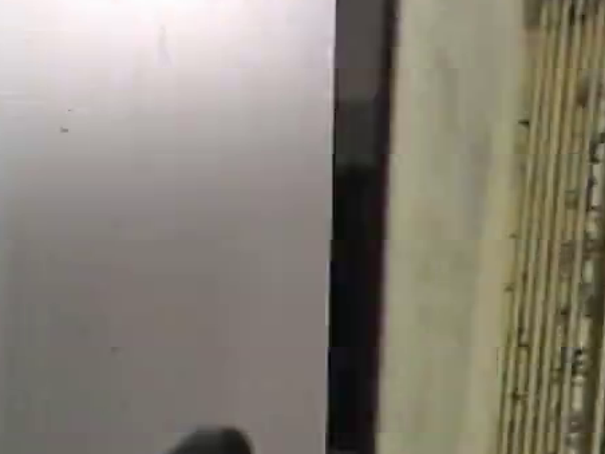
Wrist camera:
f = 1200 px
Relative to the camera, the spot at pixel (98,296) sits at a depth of 335 mm.
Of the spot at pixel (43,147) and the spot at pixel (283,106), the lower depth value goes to the spot at pixel (43,147).
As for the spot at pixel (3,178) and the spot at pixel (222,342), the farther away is the spot at pixel (222,342).
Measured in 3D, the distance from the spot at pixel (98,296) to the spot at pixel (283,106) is 239 mm.
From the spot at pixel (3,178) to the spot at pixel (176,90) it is 124 mm.
